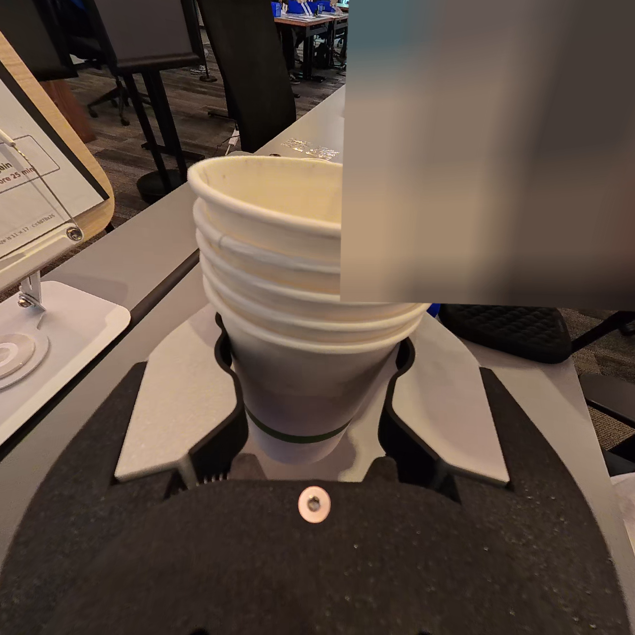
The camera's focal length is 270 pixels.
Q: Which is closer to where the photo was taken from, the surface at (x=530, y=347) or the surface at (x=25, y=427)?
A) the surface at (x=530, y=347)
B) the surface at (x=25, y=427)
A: B
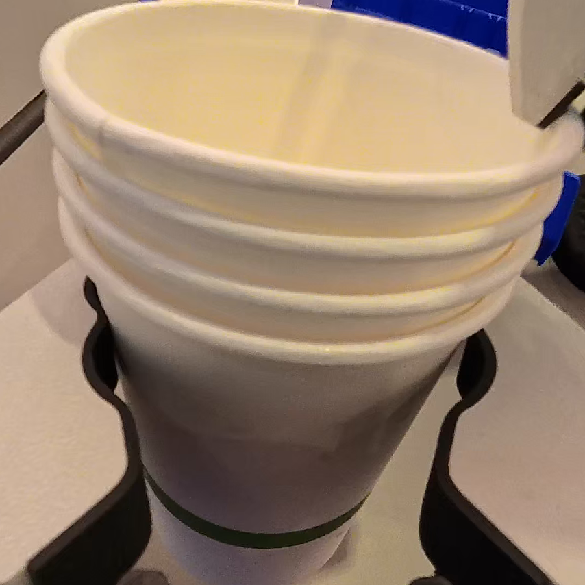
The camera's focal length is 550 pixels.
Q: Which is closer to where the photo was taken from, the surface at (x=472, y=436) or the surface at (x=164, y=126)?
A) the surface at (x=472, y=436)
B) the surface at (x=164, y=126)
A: A
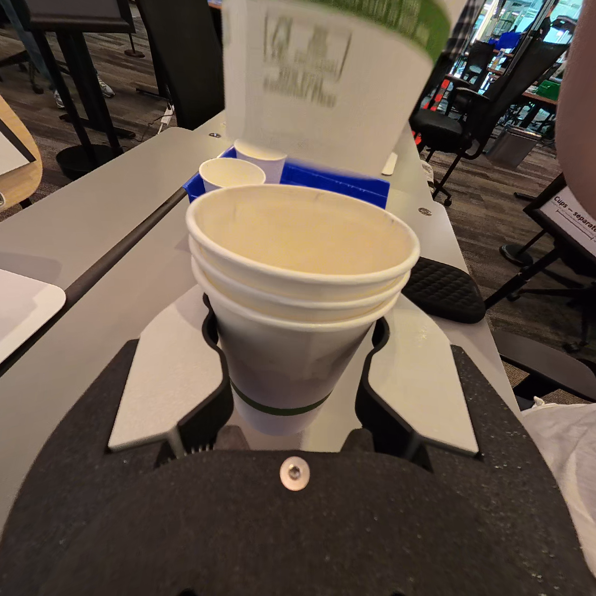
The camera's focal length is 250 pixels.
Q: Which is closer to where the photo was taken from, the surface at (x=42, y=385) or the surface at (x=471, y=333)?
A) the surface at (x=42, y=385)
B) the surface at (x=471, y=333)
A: A
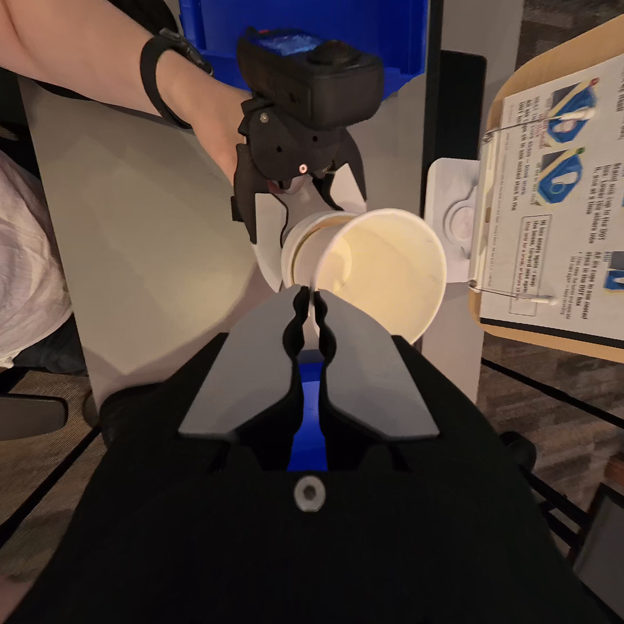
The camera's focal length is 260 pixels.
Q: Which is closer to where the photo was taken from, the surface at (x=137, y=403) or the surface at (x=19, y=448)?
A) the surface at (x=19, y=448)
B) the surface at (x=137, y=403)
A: B
